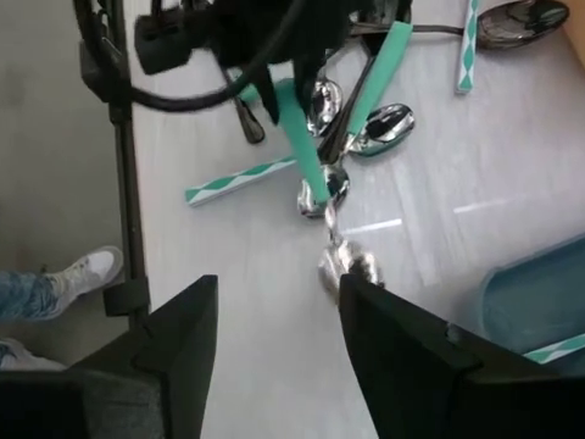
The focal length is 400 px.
Would going 10 inches forward leave the gripper's fingertips short of the white-and-teal patterned handle at column 556, row 351? Write 1 for yes and 0 for no.

0

With respect to the white-and-teal patterned handle at column 556, row 351, what is the relative position of the striped green-and-white handle at column 201, row 194 along the camera's left/right, up/down and forward/back axes?

Left 9.8 inches, up 4.4 inches and forward 3.6 inches

